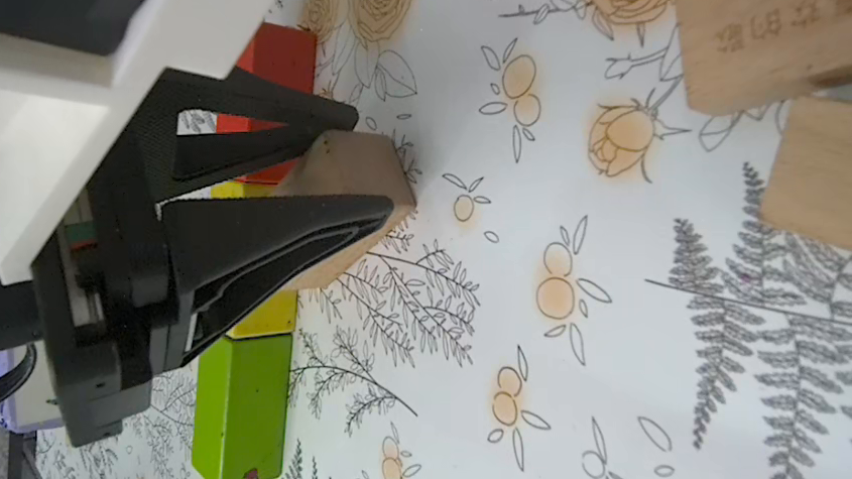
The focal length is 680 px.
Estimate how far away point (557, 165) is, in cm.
19.0
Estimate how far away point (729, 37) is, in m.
0.141
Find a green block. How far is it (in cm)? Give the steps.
Position in the image: (241, 368)
Edge pixels: (196, 408), (285, 414)
Size in pixels = sqrt((285 - 196)**2 + (414 - 408)**2) = 89 px
Physical size ~ 3.8 cm
Distance = focal length * physical size / size in pixels = 680 * 3.8 / 89 = 29.0 cm
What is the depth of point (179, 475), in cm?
38.6
